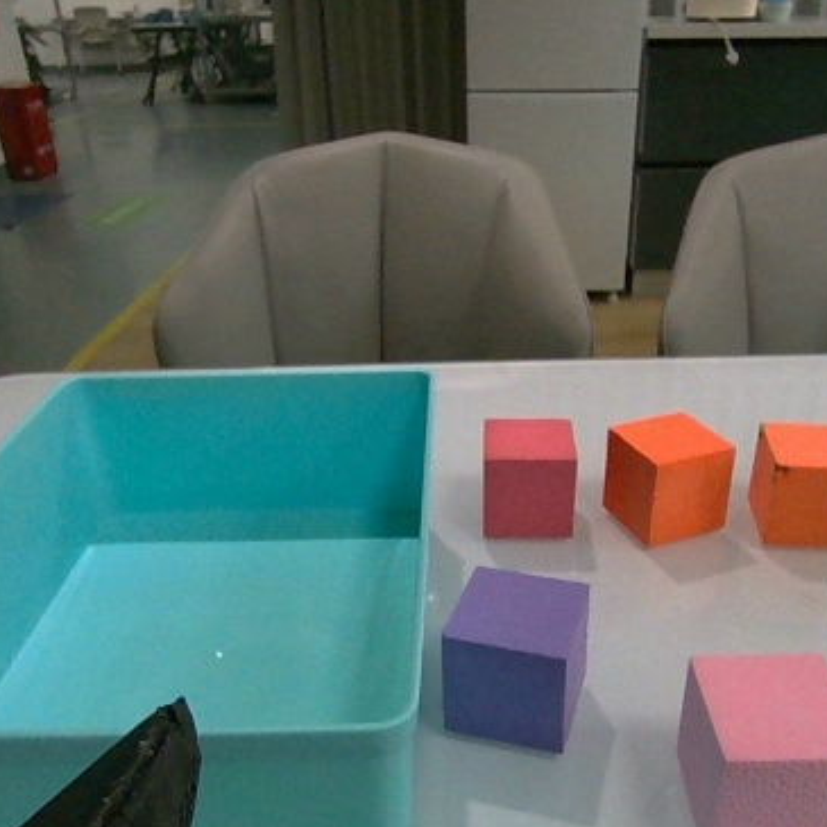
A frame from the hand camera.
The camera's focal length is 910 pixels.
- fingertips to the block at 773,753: 278 millimeters.
